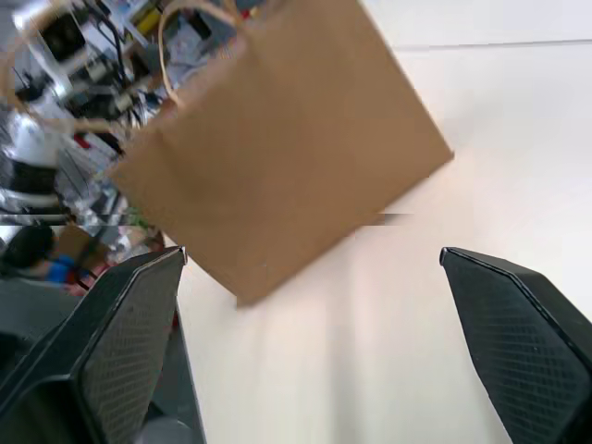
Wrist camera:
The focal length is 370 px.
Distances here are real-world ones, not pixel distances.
[INFO] the spot at pixel (22, 189) distance from the spot at pixel (543, 281): 504mm.
[INFO] estimated 3D distance, the spot at pixel (309, 122) to the spot at pixel (314, 75): 28mm.
[INFO] camera depth of the spot at pixel (314, 75): 220mm.
